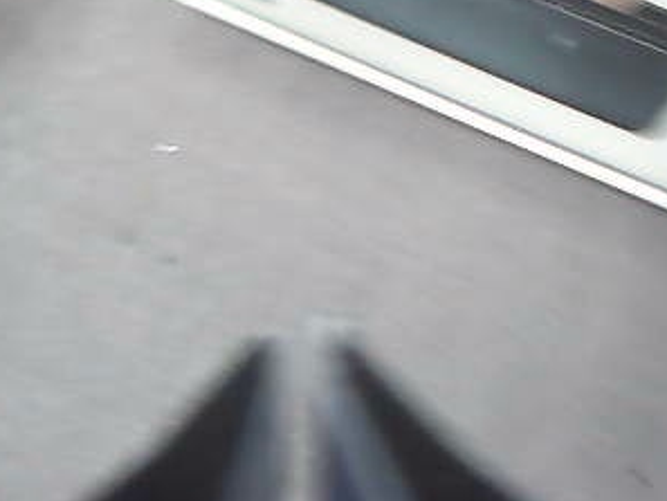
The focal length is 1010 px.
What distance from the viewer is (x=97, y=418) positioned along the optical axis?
1.552ft

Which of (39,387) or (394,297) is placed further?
(394,297)

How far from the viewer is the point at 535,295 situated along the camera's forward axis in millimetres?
522

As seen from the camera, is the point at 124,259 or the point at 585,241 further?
the point at 585,241

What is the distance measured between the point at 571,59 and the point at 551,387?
0.530ft

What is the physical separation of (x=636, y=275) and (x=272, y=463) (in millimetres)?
462

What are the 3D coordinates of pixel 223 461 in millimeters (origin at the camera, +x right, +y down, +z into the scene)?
(-10, 19, 95)

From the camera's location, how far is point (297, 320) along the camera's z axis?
50.2 centimetres

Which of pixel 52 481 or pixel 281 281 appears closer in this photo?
pixel 52 481

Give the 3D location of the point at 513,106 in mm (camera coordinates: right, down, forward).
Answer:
(89, -71, 500)

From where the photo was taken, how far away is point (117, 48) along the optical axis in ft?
1.794

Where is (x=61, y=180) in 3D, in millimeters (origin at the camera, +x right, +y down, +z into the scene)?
(-139, -36, 514)

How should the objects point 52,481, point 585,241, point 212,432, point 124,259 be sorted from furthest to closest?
point 585,241 > point 124,259 > point 52,481 > point 212,432

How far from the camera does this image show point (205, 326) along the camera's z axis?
495mm

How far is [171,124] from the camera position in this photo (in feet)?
1.750

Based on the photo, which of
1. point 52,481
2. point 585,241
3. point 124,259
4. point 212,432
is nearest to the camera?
point 212,432

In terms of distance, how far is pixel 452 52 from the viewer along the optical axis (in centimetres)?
48.5

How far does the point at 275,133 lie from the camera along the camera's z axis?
1.770ft

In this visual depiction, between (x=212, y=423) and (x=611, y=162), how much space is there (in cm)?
43.1

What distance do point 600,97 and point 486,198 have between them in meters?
0.097

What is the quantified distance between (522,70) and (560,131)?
0.043 m

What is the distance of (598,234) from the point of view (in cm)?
53.9

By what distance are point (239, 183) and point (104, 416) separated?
13.5 cm
